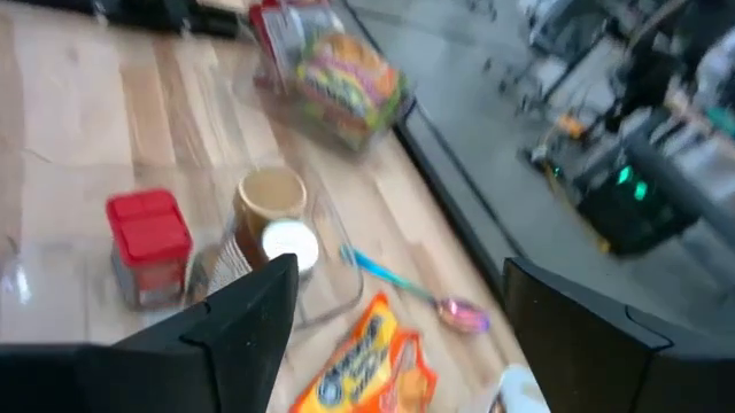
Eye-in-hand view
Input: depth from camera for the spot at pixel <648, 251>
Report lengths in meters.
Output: 2.452
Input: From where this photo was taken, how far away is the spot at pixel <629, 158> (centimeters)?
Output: 244.5
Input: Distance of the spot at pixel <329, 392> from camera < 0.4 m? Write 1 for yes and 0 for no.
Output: 1
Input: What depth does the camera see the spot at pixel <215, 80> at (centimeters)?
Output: 55.1
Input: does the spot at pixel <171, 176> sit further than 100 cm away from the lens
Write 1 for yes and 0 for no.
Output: 0
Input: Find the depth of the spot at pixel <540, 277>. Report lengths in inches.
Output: 3.5
